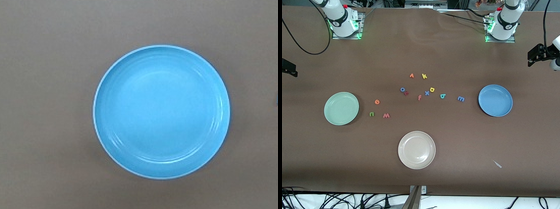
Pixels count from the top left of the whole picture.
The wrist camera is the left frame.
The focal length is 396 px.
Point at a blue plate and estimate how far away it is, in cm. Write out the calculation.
Position in the image: (162, 111)
Edge pixels: (93, 112), (230, 112)
Size in the image = 230 − 93 = 137 px
Actual size ≈ 19.7 cm
Distance from the camera = focal length × actual size / size in the image = 396 × 19.7 / 137 = 56.9 cm
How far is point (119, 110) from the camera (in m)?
0.585
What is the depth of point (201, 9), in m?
0.568
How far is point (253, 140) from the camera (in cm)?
59.9
